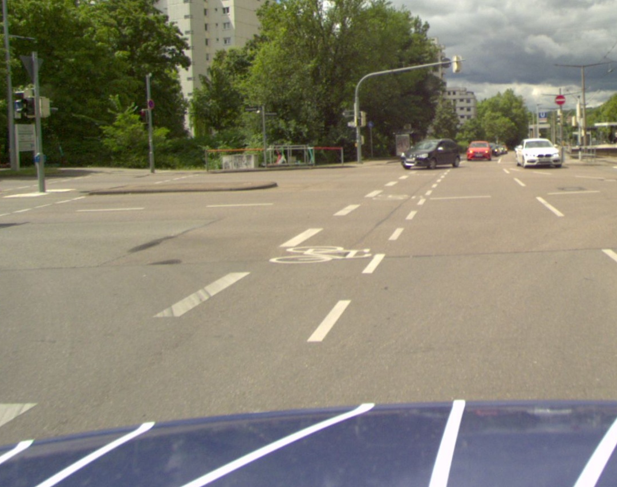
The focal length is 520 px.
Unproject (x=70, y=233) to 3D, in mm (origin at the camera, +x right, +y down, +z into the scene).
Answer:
(-4289, -334, 11951)

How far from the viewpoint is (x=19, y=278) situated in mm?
8446

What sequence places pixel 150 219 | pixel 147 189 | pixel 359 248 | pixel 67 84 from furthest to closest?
1. pixel 67 84
2. pixel 147 189
3. pixel 150 219
4. pixel 359 248

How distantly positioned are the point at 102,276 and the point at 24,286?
0.79m

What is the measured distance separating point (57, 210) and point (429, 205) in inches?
372

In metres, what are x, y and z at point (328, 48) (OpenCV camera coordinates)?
(1.47, -14.25, 37.56)

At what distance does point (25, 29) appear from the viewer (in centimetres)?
3071

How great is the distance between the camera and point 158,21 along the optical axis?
40.3 metres

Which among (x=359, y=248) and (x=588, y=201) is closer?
(x=359, y=248)

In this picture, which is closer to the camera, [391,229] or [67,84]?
[391,229]

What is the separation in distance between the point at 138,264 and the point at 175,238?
200 centimetres

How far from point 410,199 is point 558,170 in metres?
11.6

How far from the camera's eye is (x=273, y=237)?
31.9 feet

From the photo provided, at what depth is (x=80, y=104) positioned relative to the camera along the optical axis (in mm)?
32795

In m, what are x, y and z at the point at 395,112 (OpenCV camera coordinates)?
(7.11, -10.59, 41.55)

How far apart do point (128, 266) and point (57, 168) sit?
798 inches

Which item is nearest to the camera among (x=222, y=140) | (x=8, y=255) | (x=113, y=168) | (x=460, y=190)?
(x=8, y=255)

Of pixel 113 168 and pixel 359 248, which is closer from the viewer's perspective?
pixel 359 248

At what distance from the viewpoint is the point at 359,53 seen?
119 feet

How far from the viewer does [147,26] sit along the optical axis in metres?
42.7

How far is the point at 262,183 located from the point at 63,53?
1805cm

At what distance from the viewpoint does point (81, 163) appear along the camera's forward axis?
31499 millimetres

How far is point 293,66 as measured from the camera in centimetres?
3658
